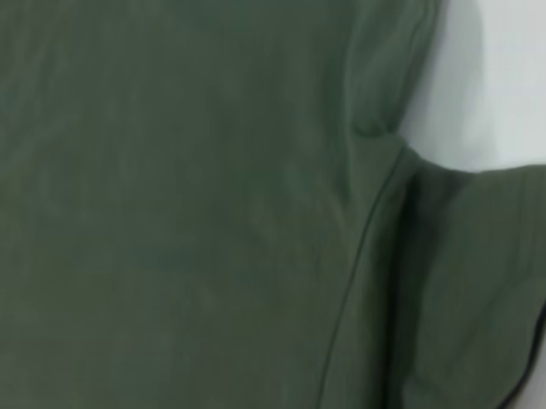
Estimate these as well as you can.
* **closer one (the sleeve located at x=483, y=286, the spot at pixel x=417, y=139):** The sleeve located at x=483, y=286.
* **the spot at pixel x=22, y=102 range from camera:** 393 millimetres.
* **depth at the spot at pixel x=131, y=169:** 329 millimetres.
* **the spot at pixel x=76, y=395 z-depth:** 285 millimetres.
